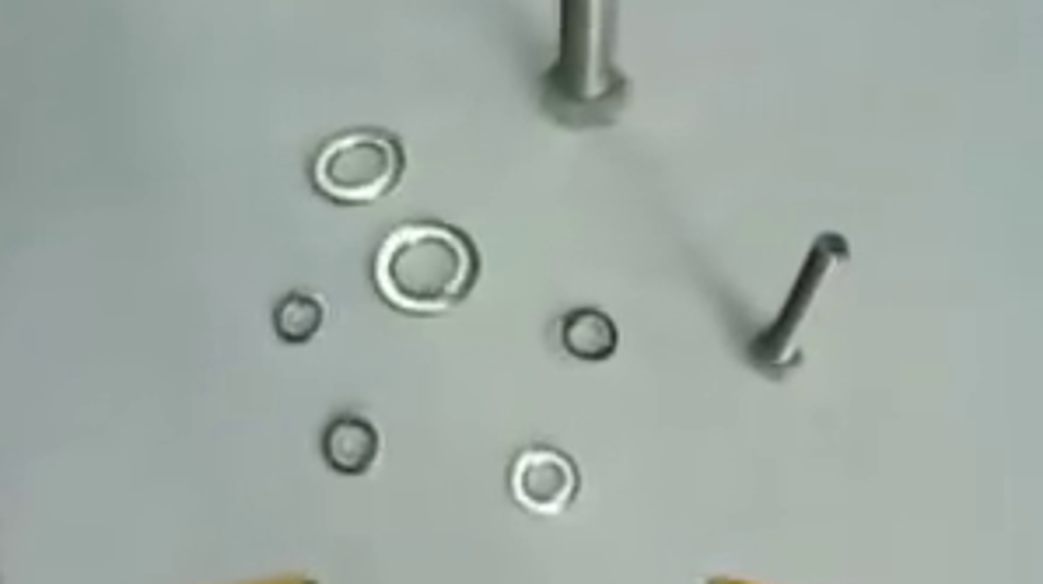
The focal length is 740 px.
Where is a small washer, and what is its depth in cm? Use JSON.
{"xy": [341, 180], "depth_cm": 26.8}
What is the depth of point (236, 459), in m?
0.210
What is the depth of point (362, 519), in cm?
19.7
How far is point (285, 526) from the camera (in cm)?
19.7
